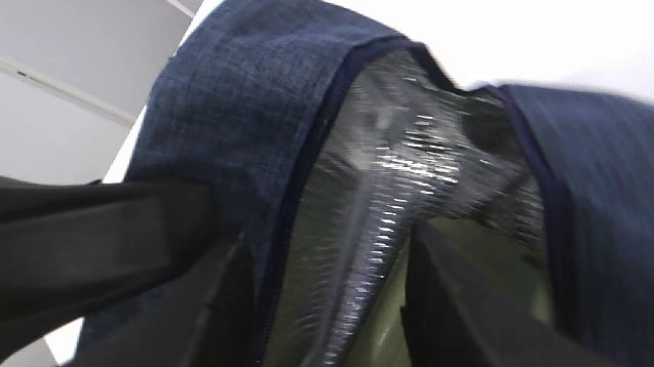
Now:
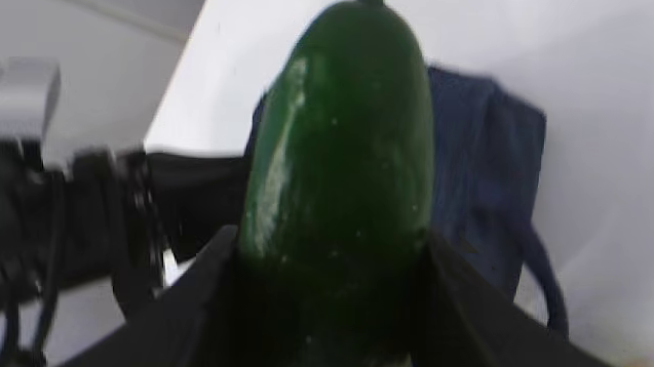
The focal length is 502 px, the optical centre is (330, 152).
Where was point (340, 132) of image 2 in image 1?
moved
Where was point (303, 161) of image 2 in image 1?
moved
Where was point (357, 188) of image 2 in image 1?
moved
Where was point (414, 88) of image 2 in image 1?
moved
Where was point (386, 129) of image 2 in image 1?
moved
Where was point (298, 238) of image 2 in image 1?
moved
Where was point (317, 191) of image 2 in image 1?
moved
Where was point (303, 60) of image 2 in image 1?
moved
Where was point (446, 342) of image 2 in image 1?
on the gripper
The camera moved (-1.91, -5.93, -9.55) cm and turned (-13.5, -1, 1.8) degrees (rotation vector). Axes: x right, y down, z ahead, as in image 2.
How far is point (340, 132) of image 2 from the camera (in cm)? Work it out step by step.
Same point in image 1: it moved, so can't triangulate
Estimated depth ≈ 9.1 cm
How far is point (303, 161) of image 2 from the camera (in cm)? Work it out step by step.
Same point in image 1: it moved, so can't triangulate
Estimated depth ≈ 9.3 cm
